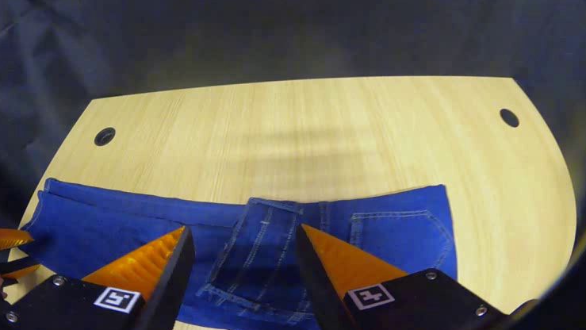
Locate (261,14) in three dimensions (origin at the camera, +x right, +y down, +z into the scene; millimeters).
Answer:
(-37, -251, 316)

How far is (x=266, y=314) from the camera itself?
228 millimetres

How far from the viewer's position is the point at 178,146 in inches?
15.89

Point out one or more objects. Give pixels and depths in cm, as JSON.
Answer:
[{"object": "jeans", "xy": [252, 245], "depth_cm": 28.5}, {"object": "table", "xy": [331, 126], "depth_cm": 41.6}]

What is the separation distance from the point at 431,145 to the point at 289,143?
241 millimetres

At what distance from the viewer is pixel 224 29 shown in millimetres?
339

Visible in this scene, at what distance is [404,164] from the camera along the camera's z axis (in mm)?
361

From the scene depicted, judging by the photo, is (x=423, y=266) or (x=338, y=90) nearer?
(x=423, y=266)

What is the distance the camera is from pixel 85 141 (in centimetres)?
41.7

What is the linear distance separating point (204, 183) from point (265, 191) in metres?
0.093

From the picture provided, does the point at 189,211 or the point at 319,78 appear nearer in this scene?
the point at 189,211

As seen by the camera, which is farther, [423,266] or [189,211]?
[189,211]

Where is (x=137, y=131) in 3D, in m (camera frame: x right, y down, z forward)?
(-0.304, -0.068, 0.430)

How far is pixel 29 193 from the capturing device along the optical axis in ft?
1.973

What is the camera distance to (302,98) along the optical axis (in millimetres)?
464

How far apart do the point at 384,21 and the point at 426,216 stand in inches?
12.92

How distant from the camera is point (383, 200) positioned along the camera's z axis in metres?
0.323

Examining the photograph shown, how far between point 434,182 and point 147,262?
14.42 inches
